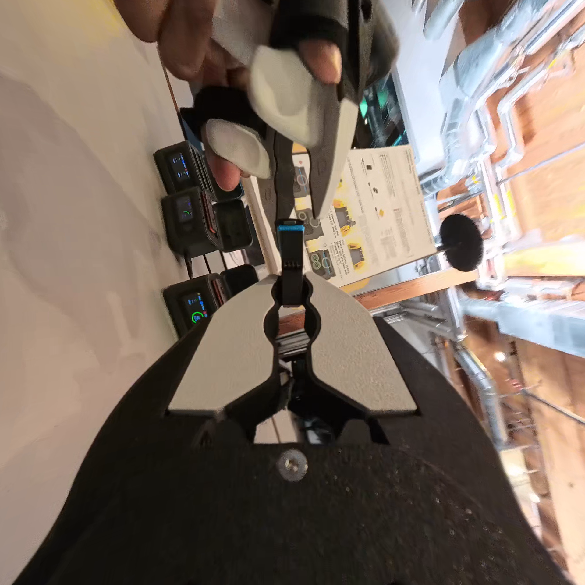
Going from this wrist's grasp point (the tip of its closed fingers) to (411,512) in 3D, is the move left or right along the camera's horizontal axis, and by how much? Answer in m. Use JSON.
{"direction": "right", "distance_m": 0.021}

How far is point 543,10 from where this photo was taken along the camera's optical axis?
1.645 meters

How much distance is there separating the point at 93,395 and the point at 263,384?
0.466 feet

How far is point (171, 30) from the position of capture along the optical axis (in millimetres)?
112

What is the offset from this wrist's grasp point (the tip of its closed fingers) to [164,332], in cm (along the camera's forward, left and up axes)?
(9.1, 12.3, -4.7)

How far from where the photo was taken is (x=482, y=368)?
3308 mm

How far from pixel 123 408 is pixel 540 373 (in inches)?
162.56

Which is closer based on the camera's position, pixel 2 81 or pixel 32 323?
pixel 32 323

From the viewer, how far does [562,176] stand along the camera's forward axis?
232.3 centimetres

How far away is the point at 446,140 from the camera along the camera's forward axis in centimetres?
252.6

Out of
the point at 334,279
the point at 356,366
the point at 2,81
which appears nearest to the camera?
the point at 356,366

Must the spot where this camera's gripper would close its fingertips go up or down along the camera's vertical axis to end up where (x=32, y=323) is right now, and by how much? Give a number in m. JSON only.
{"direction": "down", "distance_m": 0.025}

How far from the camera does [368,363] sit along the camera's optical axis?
0.076m

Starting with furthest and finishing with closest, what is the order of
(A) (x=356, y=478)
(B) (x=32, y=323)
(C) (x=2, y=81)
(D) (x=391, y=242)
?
(D) (x=391, y=242) > (C) (x=2, y=81) > (B) (x=32, y=323) > (A) (x=356, y=478)

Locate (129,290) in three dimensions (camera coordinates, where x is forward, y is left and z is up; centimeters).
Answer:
(20.6, 13.6, 0.2)

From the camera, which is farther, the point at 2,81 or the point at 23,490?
the point at 2,81

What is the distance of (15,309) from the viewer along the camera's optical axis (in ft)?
0.402

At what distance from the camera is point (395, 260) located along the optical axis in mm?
583

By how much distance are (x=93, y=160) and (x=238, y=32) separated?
0.554ft

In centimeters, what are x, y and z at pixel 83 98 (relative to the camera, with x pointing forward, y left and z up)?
(21.8, 18.6, 17.2)

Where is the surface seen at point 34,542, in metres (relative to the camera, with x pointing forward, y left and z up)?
(0.105, 0.110, -0.107)

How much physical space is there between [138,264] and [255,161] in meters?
0.150

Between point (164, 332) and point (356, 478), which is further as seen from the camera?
point (164, 332)

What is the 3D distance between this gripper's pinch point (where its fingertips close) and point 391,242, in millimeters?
507

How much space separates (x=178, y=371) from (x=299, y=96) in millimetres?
126

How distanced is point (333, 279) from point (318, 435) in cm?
453.4

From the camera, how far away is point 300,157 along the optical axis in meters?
0.496
